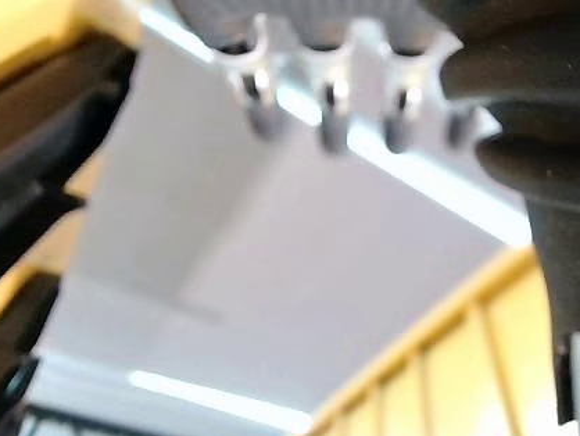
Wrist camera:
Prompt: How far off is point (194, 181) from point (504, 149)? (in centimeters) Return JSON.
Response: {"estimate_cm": 101.0}

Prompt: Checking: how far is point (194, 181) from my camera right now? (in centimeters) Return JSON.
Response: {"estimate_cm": 103.8}

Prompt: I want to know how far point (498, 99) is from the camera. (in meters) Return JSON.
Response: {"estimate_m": 0.062}

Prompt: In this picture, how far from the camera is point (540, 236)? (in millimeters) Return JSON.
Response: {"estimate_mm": 69}

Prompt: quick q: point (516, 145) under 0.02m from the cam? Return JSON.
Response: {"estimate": false}

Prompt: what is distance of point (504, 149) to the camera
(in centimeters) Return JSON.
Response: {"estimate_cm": 6.3}

